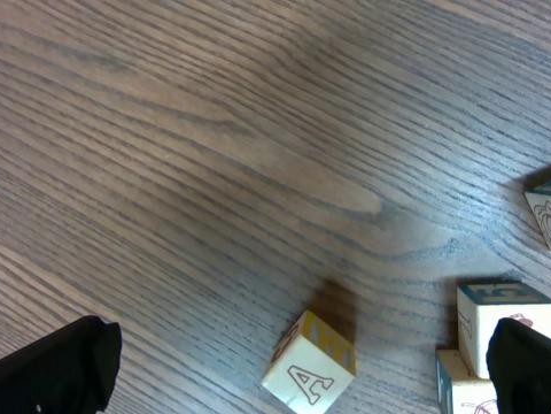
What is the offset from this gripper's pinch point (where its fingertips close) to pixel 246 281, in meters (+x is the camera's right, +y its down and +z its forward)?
(-0.018, 0.004, 0.098)

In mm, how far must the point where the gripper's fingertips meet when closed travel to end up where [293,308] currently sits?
96

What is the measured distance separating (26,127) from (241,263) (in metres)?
0.143

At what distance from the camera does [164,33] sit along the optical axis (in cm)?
19.2

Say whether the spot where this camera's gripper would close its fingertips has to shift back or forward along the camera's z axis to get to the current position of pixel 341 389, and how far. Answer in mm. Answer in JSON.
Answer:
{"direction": "forward", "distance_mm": 62}

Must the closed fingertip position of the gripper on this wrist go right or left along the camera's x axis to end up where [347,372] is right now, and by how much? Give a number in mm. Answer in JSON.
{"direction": "right", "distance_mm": 28}

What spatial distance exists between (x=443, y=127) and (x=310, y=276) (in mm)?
95

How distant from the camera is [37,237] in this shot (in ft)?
0.706

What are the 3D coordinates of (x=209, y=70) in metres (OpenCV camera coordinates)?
(-0.033, -0.068, 0.189)

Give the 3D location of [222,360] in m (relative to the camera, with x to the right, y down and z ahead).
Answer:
(-0.028, 0.082, 0.199)

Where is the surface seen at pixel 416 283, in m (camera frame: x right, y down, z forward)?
(0.068, 0.037, 0.177)

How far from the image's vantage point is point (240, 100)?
18.7 cm

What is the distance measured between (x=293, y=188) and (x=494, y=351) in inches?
4.51

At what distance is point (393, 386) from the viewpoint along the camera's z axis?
183 mm

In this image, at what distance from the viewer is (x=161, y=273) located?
0.202 metres

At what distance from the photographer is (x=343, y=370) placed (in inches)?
6.16

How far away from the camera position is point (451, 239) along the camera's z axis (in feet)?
0.564

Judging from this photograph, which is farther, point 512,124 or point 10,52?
point 10,52

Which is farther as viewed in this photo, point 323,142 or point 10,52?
point 10,52

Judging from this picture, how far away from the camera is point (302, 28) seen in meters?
0.178

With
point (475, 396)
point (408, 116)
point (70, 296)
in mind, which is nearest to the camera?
point (475, 396)

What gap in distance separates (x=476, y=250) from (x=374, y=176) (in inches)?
2.31

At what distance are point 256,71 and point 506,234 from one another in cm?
14.1

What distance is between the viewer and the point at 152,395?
20.9cm

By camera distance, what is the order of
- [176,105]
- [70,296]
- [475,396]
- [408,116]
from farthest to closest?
[70,296] > [176,105] > [408,116] > [475,396]

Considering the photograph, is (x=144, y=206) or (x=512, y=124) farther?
(x=144, y=206)

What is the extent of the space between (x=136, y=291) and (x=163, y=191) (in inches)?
2.26
